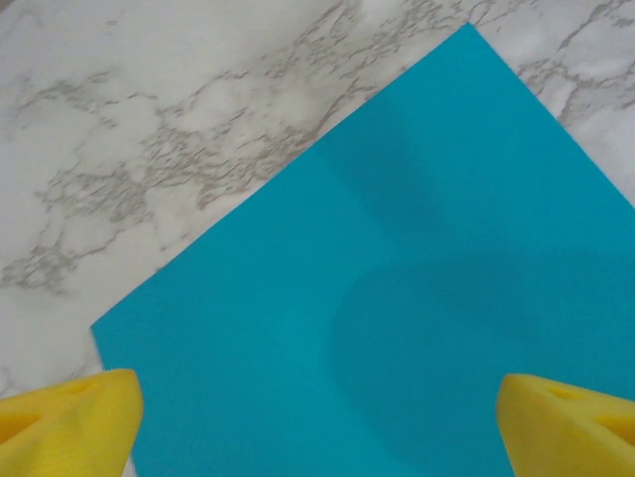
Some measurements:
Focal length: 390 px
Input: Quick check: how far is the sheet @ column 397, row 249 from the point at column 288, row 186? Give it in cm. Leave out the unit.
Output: 4.6
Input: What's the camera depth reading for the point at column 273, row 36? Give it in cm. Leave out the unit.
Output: 15.0
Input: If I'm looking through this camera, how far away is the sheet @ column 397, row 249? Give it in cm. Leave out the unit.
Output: 12.1
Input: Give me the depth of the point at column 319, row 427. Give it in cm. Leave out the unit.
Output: 12.6
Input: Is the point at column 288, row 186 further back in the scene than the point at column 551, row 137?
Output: Yes
